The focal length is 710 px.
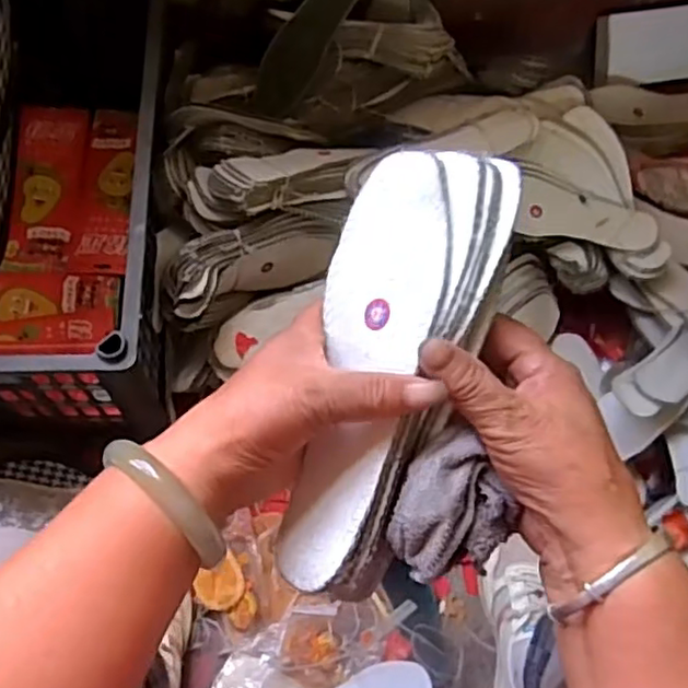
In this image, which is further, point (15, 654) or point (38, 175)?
point (38, 175)

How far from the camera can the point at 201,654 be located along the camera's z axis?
2.436ft

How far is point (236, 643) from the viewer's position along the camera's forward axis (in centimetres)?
74.6

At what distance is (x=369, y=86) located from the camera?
942 millimetres

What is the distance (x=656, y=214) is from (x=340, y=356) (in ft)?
2.359

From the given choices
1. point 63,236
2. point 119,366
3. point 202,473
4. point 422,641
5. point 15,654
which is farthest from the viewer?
point 63,236

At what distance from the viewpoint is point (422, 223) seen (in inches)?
13.45

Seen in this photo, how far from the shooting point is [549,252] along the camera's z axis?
35.35 inches

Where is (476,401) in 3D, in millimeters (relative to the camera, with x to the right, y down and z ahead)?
(59, 26, 320)

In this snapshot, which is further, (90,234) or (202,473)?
(90,234)

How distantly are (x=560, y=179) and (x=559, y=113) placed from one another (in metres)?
0.082

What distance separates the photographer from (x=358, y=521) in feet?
1.088

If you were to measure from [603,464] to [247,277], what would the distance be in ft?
1.789

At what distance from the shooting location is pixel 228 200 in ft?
2.487

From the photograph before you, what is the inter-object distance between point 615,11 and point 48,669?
1.195 m

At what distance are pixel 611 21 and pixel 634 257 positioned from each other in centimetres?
48.0

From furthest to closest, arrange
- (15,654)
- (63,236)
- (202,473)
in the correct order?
(63,236) > (202,473) > (15,654)

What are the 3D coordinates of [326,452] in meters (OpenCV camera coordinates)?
(-0.009, 0.055, 0.358)

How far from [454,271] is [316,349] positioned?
0.255ft

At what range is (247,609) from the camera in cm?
76.0

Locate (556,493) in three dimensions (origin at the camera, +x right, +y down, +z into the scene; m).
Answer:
(0.091, 0.065, 0.308)

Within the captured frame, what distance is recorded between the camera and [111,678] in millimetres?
283
